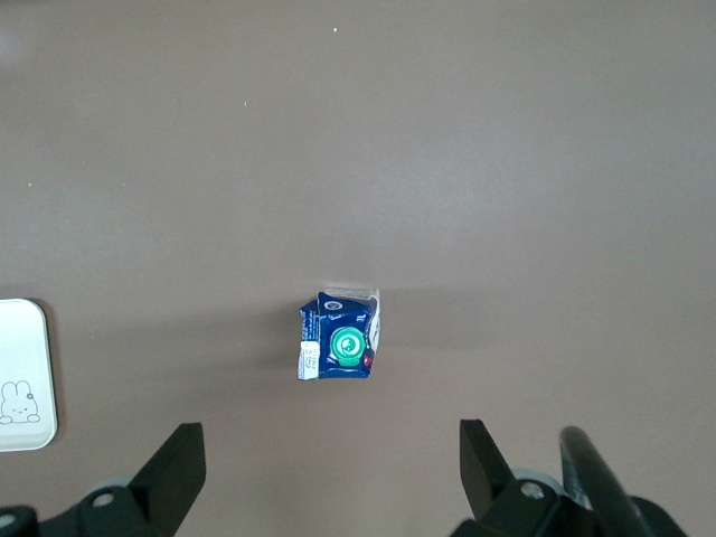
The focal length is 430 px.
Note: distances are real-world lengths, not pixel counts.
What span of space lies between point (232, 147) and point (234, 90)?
7.8 cm

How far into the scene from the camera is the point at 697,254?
0.592m

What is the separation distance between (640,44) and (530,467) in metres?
0.602

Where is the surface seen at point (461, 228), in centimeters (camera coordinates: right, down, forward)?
(13.9, -5.7, 59.8)

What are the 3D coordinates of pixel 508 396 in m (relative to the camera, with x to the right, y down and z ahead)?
(0.210, 0.180, 0.613)

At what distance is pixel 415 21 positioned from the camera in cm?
58.0

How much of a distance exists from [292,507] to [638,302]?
1.889 feet

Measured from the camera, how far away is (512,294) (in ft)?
1.977

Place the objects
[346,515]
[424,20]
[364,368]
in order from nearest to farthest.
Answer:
1. [364,368]
2. [424,20]
3. [346,515]

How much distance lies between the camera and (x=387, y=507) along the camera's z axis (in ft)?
2.066

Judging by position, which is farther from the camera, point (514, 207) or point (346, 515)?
point (346, 515)

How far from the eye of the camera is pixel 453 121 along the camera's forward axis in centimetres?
58.8

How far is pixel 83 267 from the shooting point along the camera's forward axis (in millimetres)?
615

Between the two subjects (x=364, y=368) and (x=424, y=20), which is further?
(x=424, y=20)

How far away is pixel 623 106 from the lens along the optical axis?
580mm

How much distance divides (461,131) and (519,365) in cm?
33.6

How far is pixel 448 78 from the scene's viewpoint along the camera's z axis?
22.99 inches
